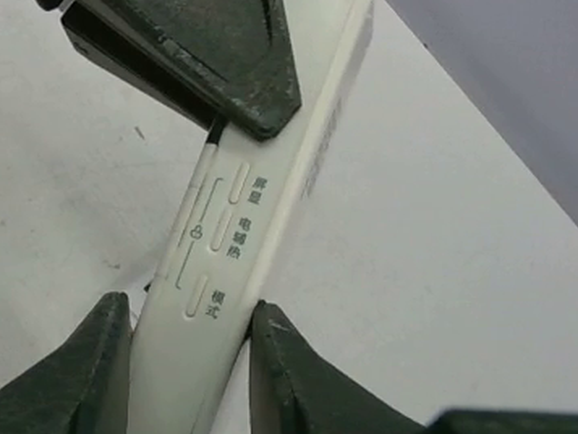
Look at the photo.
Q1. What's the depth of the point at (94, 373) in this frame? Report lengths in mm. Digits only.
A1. 94

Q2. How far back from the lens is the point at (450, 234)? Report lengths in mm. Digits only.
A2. 580

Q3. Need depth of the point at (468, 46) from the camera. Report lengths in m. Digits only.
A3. 0.713

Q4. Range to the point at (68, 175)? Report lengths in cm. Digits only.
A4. 42.8

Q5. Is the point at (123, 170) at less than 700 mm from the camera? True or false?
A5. True.

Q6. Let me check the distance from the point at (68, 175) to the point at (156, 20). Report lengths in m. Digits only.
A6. 0.314

